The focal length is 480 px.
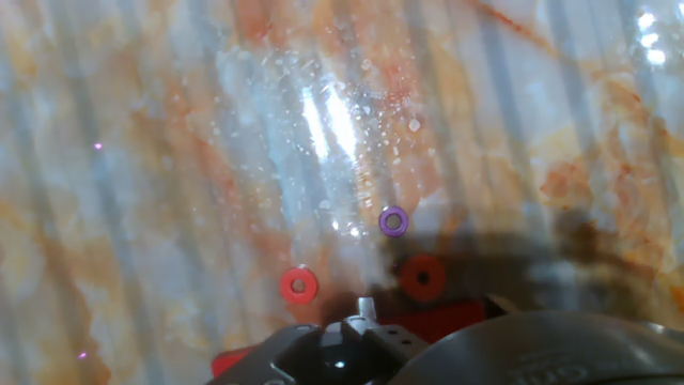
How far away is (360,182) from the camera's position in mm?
320

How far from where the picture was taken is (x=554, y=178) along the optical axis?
1.043 ft

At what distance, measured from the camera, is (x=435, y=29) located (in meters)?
0.32

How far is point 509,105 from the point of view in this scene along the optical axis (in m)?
0.32

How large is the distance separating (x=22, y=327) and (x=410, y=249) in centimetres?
26.8

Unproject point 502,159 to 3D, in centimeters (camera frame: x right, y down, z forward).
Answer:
(10.1, -2.3, 31.8)

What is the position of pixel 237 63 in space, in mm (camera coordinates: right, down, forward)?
(-73, -86, 320)

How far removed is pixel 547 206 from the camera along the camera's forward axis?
0.32 metres

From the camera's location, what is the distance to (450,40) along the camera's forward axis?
31.6 cm

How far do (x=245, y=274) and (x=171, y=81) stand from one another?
0.14 meters

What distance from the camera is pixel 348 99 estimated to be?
1.046ft

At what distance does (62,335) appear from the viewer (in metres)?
0.33

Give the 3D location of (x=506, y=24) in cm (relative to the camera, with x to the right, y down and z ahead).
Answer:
(10.2, -11.1, 31.5)

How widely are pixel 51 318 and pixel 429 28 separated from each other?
0.32 meters

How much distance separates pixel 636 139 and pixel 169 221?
0.31 meters

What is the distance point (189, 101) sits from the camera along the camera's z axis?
0.32 meters

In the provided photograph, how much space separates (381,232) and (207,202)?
0.12 meters
